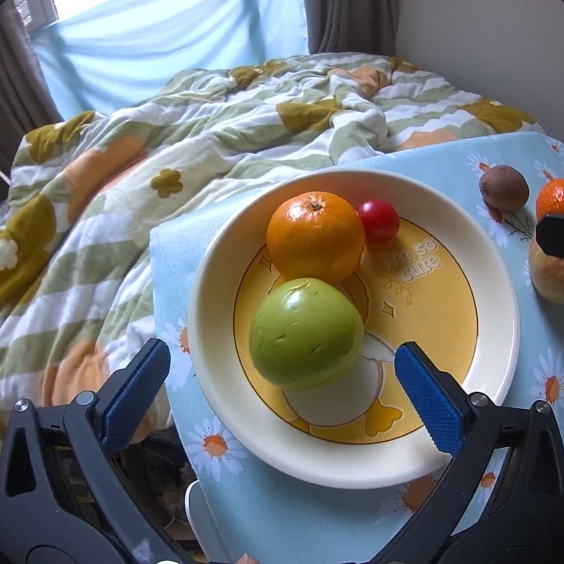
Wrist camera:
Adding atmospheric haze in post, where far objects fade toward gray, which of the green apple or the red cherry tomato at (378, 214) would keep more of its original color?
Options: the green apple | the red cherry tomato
the green apple

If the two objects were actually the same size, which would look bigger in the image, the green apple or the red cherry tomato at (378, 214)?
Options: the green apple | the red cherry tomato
the green apple

